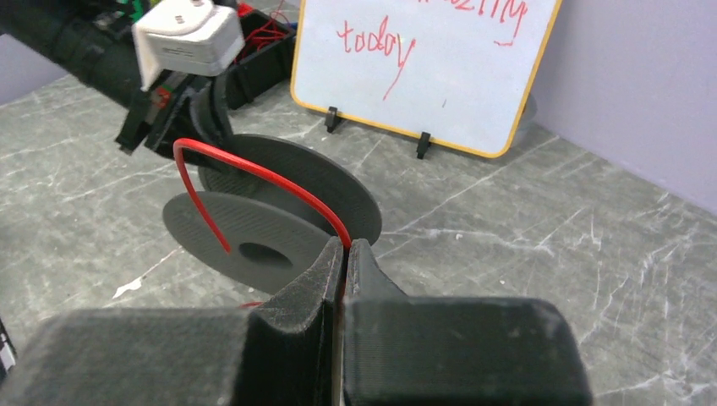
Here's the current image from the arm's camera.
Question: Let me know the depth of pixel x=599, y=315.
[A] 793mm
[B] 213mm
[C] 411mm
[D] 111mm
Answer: C

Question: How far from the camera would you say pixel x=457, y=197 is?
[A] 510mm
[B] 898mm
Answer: A

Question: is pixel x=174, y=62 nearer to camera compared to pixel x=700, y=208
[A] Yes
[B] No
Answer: A

